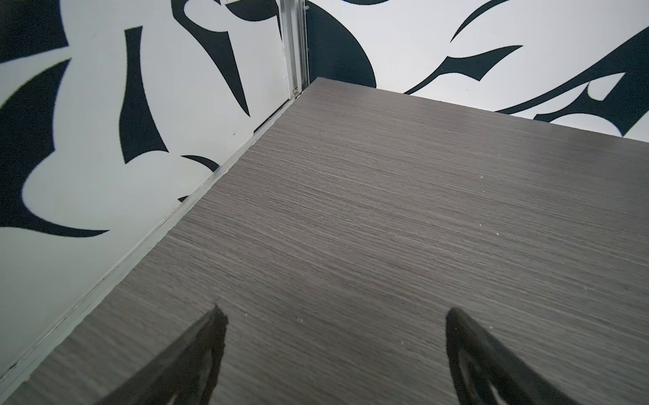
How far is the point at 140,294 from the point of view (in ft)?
0.563

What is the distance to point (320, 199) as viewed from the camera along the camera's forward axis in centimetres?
23.9

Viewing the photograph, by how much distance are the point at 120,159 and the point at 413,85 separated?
1.400 ft

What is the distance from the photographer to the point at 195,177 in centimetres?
30.6

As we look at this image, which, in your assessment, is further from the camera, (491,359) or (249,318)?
(249,318)

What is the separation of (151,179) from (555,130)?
550 mm

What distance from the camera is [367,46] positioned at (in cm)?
39.6

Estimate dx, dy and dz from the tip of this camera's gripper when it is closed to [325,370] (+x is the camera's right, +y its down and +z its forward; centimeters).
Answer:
(-0.4, 5.4, 5.0)

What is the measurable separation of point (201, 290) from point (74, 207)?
0.458 ft

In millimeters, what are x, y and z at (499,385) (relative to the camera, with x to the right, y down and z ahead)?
(44, 48, 60)

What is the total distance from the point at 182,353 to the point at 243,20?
368 mm

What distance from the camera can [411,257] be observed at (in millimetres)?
197

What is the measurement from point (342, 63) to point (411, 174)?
0.275 m

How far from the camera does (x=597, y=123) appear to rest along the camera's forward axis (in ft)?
1.130

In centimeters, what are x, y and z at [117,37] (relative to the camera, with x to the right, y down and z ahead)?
(-18.5, -12.5, 19.4)

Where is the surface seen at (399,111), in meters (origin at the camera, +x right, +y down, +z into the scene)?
(0.105, -0.122, 0.360)

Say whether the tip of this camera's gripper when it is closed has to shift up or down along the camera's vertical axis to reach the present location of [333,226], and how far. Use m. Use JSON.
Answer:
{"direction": "up", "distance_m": 0.021}

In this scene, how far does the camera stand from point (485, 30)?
0.327 metres

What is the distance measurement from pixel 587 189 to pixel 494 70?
7.97 inches

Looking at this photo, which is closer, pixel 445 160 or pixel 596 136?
pixel 445 160

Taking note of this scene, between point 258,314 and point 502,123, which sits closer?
point 258,314

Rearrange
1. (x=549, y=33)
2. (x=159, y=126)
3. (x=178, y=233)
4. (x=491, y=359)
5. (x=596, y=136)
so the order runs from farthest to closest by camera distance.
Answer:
1. (x=596, y=136)
2. (x=549, y=33)
3. (x=159, y=126)
4. (x=178, y=233)
5. (x=491, y=359)

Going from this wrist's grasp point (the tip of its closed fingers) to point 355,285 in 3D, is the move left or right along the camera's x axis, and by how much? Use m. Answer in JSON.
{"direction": "right", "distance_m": 0.019}

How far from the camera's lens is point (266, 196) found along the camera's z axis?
241 millimetres

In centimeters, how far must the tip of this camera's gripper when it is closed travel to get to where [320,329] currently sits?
7.6

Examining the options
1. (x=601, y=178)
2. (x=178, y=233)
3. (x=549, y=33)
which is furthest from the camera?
(x=549, y=33)

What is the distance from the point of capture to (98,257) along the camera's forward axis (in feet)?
0.735
